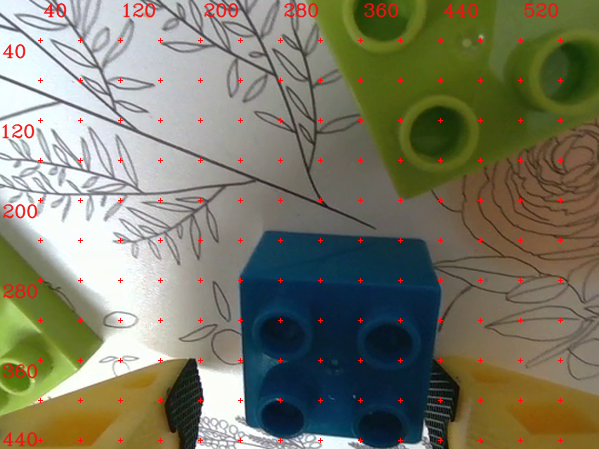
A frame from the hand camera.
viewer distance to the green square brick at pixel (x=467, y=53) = 5.2 cm.
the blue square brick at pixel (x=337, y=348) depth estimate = 7.1 cm.
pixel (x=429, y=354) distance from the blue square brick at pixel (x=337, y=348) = 1.4 cm.
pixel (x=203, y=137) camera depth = 8.2 cm.
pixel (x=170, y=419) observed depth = 7.8 cm.
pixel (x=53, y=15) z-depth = 7.8 cm.
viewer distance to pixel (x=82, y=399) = 7.4 cm.
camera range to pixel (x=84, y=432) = 7.4 cm.
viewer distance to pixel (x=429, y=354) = 6.9 cm.
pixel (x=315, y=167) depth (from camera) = 8.1 cm.
